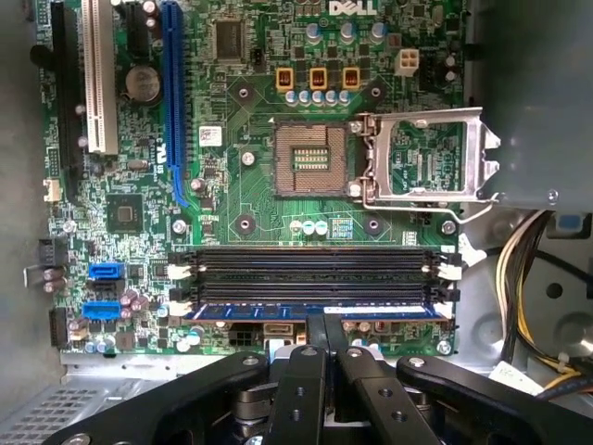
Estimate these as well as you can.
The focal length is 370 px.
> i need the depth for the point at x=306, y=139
Estimated at 20.8 centimetres.
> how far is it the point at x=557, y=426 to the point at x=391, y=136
~16.0 centimetres
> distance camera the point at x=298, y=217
About 21.4 centimetres.
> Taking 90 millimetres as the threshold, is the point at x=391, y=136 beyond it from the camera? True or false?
True.
